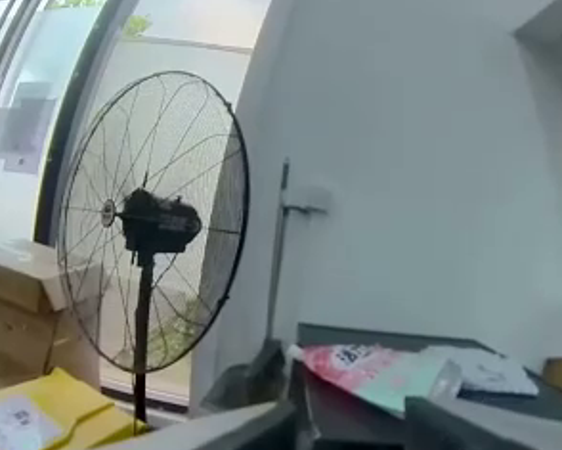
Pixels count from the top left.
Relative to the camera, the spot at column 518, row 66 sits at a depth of 107 cm.
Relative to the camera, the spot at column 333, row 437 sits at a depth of 29 cm.
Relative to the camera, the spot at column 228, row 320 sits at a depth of 103 cm.
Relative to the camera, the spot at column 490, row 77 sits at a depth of 107 cm.
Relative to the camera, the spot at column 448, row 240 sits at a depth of 105 cm.
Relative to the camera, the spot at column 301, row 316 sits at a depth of 105 cm.
